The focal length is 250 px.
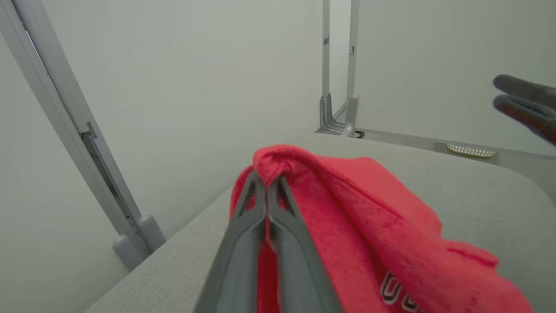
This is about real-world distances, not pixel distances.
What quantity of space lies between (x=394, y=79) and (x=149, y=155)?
2.901ft

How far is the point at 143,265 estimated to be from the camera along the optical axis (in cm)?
36.2

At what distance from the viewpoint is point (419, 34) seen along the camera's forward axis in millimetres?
841

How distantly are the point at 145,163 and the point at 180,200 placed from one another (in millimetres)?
161

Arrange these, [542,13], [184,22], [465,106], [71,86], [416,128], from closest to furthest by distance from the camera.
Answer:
[71,86]
[184,22]
[542,13]
[465,106]
[416,128]

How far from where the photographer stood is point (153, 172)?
1.992ft

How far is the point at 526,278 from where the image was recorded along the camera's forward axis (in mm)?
292

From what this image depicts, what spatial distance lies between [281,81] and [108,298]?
2.611 feet

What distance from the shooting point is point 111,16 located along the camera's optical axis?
44.1 centimetres

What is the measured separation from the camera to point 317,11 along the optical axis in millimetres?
1011

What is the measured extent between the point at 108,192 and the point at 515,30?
114.8 centimetres

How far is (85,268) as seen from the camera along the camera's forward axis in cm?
51.4

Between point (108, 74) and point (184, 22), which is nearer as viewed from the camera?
point (108, 74)

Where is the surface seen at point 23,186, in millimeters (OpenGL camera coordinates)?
(-420, -50, -392)

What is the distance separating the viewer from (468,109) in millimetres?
865

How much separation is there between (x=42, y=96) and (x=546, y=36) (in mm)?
1192

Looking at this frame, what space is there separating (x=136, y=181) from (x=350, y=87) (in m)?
0.876

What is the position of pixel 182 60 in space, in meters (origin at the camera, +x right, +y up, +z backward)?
(-0.228, 0.230, -0.587)

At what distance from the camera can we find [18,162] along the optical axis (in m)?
0.380

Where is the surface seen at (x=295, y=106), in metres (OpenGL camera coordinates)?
(0.073, 0.210, -1.065)

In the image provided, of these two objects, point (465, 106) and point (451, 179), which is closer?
point (451, 179)

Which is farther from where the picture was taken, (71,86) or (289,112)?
(289,112)

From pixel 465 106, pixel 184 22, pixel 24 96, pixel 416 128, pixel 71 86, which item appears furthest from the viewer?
pixel 416 128
